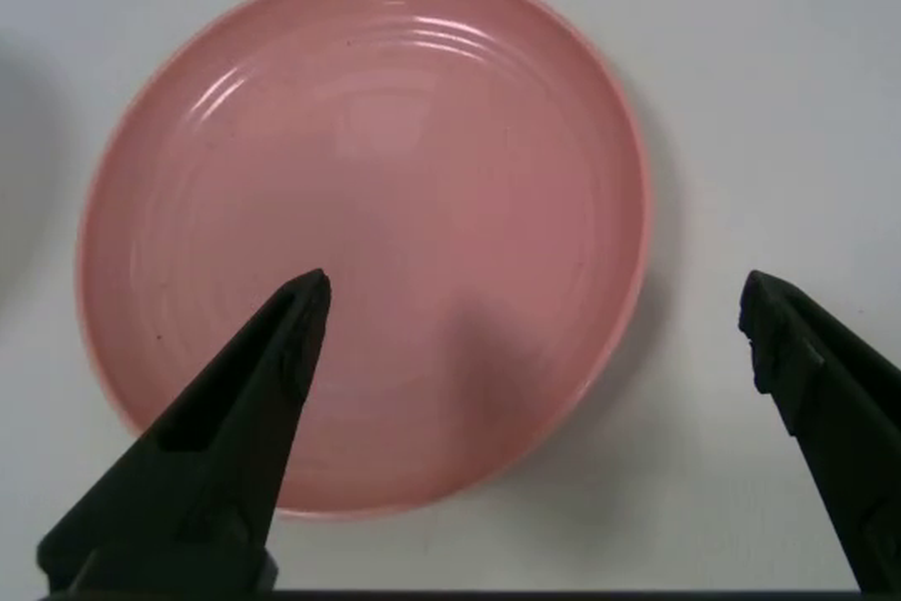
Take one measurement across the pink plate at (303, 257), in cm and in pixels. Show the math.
Actual span ≈ 17.6 cm
Edges: (79, 257), (644, 257)
Apparent span = 644 − 79 = 565 px
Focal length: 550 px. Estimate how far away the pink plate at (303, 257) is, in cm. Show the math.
Depth = focal length × actual span / apparent span = 550 × 17.6 / 565 = 17.1 cm
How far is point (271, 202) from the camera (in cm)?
18.9
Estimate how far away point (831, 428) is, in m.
0.09
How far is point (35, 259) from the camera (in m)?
0.20
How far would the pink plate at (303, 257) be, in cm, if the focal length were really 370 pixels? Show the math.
Depth = focal length × actual span / apparent span = 370 × 17.6 / 565 = 11.5 cm
